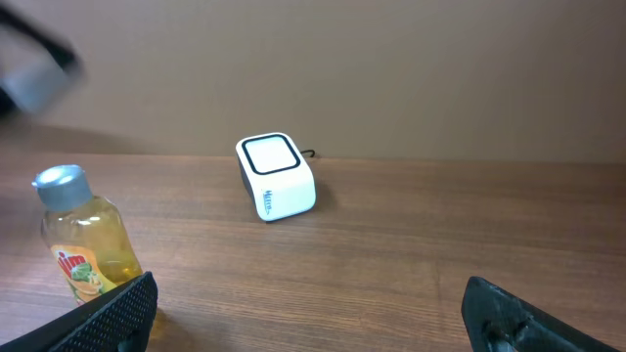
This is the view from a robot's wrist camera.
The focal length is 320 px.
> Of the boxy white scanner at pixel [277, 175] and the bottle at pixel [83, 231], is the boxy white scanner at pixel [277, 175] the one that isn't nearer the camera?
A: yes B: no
A
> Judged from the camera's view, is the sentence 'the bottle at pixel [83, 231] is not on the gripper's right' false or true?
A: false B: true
B
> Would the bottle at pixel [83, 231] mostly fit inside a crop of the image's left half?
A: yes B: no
A
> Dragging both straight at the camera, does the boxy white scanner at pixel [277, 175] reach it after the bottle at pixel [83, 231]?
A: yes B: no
A
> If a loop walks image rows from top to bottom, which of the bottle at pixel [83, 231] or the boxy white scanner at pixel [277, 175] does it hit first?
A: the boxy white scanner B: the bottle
A
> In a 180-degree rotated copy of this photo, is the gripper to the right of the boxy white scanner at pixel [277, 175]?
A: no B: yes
A
